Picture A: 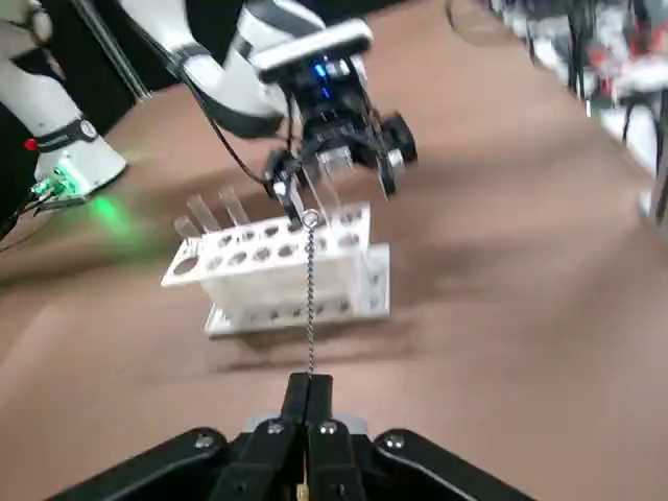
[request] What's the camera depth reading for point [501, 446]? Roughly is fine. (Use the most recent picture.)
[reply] 12 inches
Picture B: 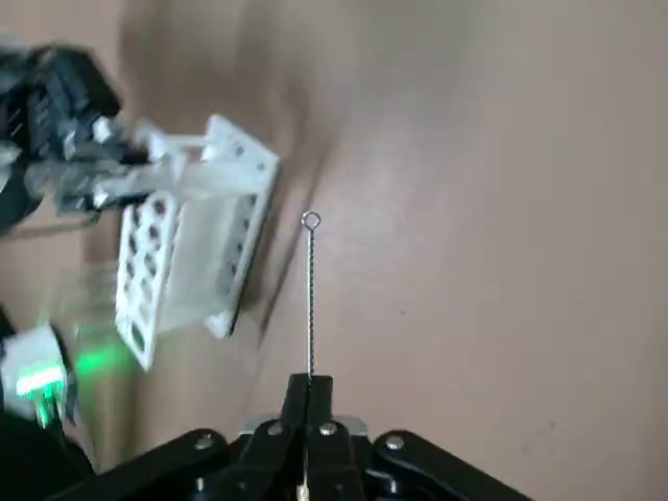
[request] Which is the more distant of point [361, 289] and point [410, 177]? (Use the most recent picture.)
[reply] point [361, 289]
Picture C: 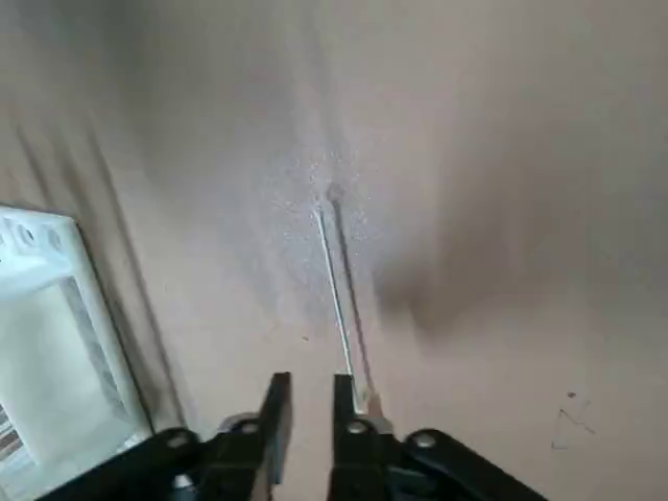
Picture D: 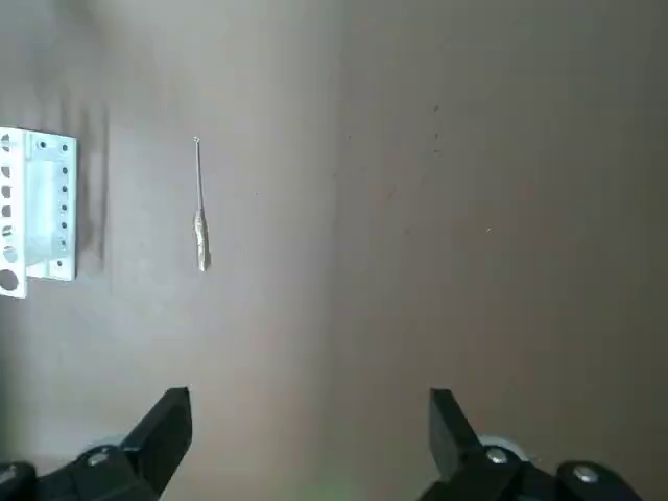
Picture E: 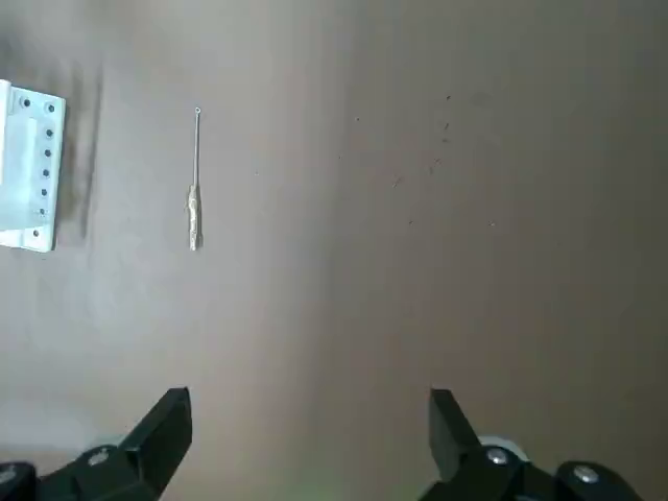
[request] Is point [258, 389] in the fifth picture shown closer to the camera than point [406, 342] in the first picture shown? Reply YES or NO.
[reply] NO
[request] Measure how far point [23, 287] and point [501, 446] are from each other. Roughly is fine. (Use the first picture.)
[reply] 31 inches
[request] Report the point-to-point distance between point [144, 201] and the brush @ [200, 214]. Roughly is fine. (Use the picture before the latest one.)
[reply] 3 inches
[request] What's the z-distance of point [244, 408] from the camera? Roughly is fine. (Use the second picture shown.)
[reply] 18 inches
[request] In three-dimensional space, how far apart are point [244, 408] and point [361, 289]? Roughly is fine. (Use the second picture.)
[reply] 9 inches
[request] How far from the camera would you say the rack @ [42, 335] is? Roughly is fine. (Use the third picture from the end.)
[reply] 11 inches
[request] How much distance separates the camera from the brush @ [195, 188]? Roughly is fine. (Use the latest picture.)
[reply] 22 inches
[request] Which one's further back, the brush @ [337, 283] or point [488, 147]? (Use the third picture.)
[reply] the brush @ [337, 283]
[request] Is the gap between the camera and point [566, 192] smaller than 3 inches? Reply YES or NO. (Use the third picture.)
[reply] NO
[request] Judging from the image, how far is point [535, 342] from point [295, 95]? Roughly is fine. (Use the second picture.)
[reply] 10 inches
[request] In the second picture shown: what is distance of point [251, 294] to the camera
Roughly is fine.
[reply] 16 inches
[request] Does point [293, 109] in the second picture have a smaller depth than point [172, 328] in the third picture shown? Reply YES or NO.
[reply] NO
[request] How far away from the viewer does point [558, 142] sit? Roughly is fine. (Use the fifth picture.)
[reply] 21 inches
